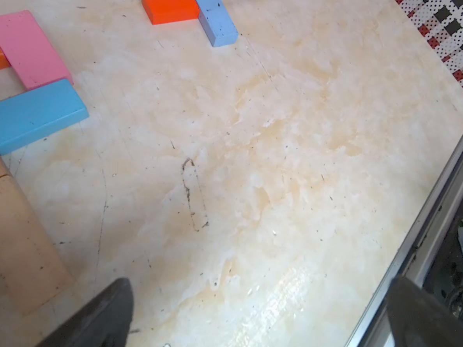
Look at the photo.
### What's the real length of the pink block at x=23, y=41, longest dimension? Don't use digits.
Six centimetres

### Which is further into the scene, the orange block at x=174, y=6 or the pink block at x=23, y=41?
The orange block

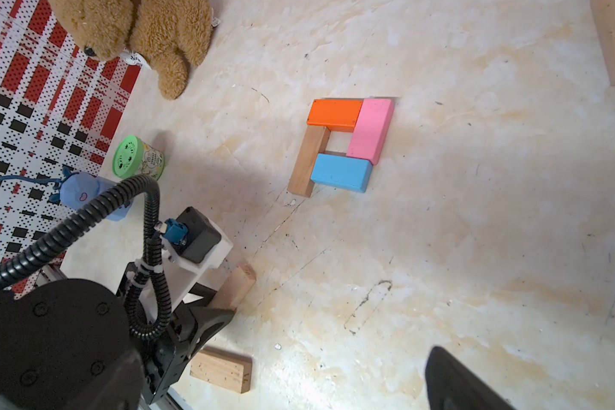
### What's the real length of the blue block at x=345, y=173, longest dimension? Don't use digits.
Six centimetres

